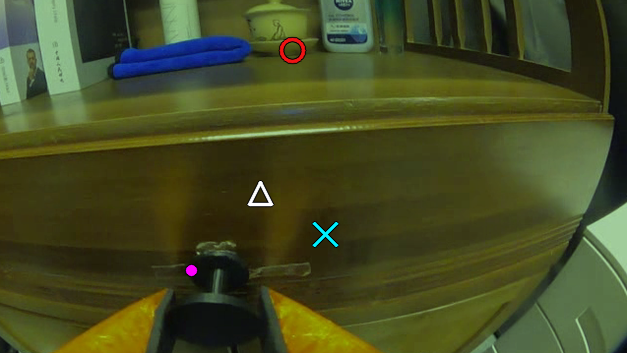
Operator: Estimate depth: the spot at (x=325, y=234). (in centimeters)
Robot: From where the picture was taken, the spot at (x=325, y=234) is about 14.1 centimetres away.
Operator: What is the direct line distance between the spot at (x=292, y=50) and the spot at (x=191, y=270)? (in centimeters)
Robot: The Euclidean distance from the spot at (x=292, y=50) to the spot at (x=191, y=270) measures 28.8 centimetres.
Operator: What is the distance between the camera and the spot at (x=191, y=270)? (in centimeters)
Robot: The distance from the camera to the spot at (x=191, y=270) is 13.2 centimetres.
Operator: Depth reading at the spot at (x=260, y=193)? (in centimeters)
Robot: The spot at (x=260, y=193) has a depth from the camera of 12.6 centimetres.
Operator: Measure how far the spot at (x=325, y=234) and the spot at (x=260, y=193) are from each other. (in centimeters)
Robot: The estimated distance from the spot at (x=260, y=193) to the spot at (x=325, y=234) is 3.8 centimetres.
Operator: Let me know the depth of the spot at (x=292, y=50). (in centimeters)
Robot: From the lens, the spot at (x=292, y=50) is about 32.9 centimetres away.
